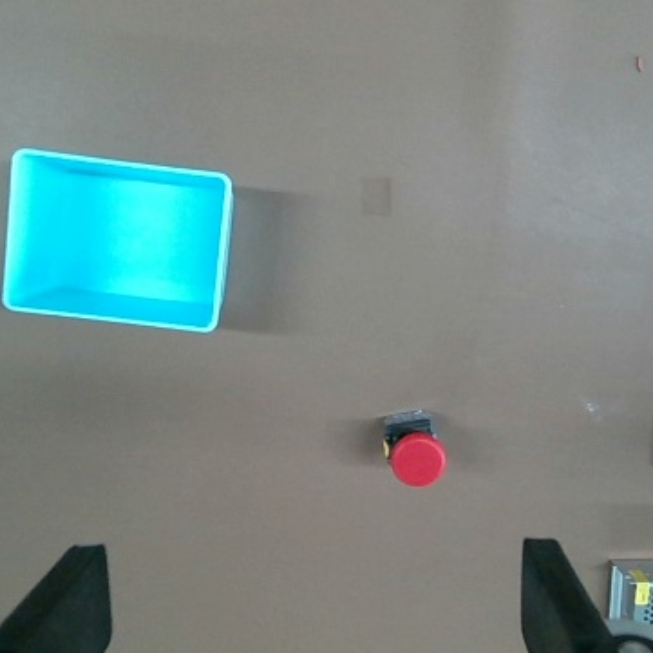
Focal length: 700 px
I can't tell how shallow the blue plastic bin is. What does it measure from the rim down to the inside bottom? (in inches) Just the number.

2.7

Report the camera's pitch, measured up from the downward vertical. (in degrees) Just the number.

9

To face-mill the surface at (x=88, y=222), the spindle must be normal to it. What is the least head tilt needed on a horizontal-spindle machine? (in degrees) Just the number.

85

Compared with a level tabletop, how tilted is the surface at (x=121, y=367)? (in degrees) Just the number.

0

